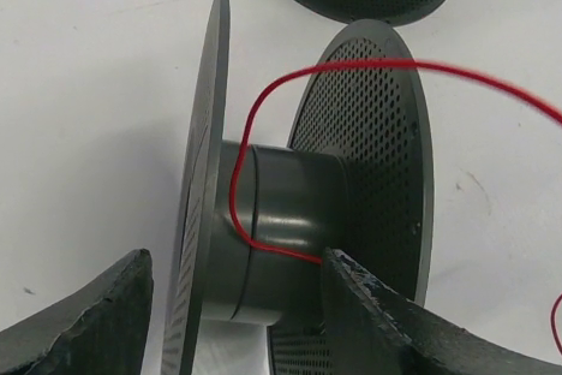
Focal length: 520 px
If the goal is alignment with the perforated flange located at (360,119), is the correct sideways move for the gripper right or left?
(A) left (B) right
(B)
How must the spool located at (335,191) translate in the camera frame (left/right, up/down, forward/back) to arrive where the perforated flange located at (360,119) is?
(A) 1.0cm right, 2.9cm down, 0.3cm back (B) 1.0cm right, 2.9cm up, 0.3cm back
(B)
